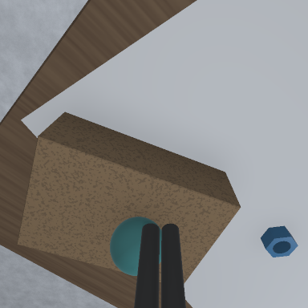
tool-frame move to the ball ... left 0.9 in, down 2.3 in and forward 2.0 in
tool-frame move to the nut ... right 5.2 in, down 5.1 in and forward 5.1 in
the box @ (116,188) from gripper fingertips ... 3.8 in
